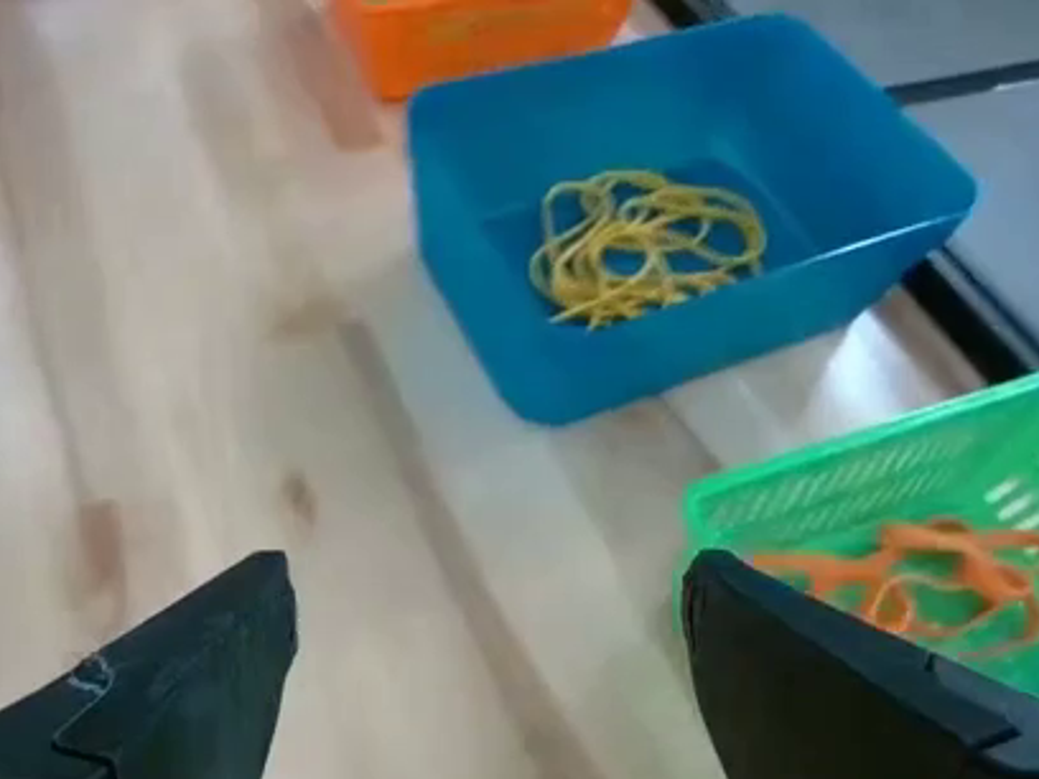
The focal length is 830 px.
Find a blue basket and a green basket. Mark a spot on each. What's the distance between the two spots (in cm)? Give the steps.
Blue basket: at (729, 105), depth: about 37.4 cm
Green basket: at (1019, 456), depth: about 28.0 cm
Offset in the image plane: about 17.2 cm
Depth offset = 37.4 - 28.0 = 9.4 cm
Total distance = sqrt(offset in the image plane^2 + depth offset^2) = sqrt(17.2^2 + 9.4^2) = 19.6 cm
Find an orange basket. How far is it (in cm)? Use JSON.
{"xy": [424, 42], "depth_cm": 37.4}
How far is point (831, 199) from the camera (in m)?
0.35
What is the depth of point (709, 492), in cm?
23.1
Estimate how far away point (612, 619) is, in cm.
27.1
